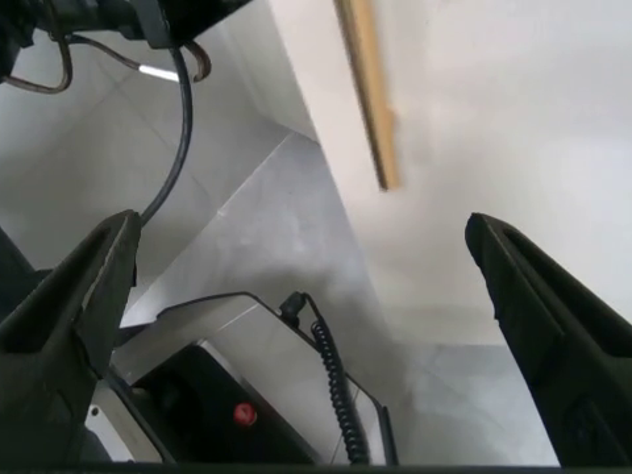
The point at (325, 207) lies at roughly 0.908m from the camera.
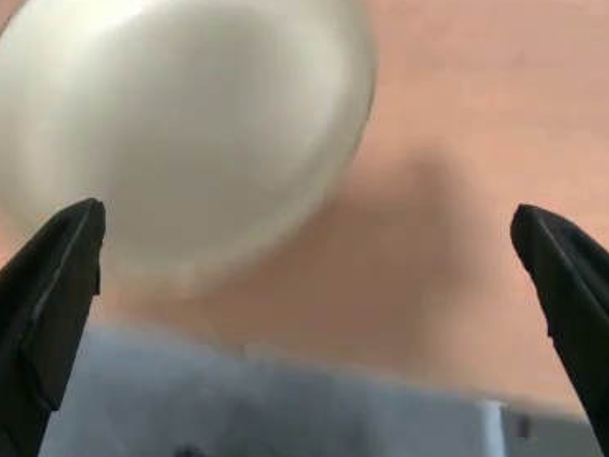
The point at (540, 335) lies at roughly 0.173m from the camera.
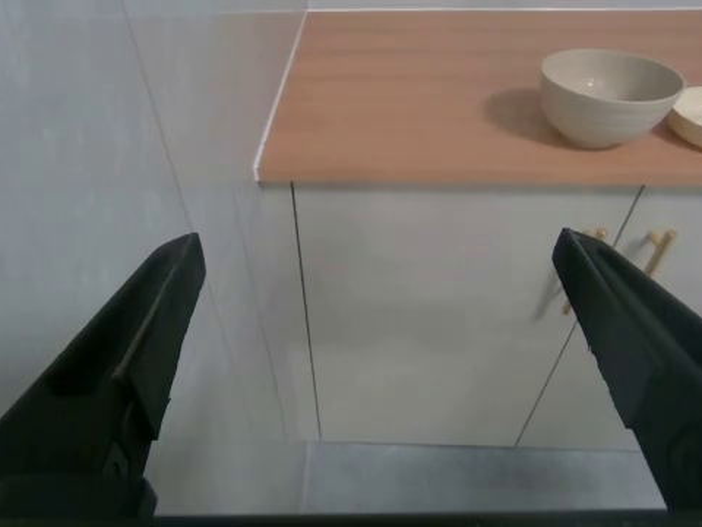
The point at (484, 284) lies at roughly 0.609m from the camera.
